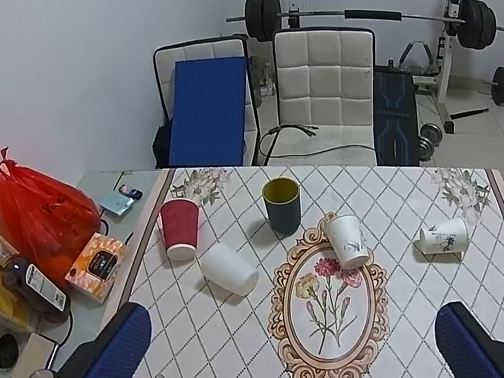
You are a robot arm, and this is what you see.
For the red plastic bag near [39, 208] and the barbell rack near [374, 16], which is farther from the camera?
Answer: The barbell rack.
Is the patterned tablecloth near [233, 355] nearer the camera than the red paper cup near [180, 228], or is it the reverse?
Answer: The patterned tablecloth.
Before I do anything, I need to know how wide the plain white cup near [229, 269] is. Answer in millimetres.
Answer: About 72mm.
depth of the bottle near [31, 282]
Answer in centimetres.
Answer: About 53.3cm.
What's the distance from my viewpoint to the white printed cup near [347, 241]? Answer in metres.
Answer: About 0.656m.
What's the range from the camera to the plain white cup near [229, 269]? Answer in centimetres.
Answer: About 63.1cm.
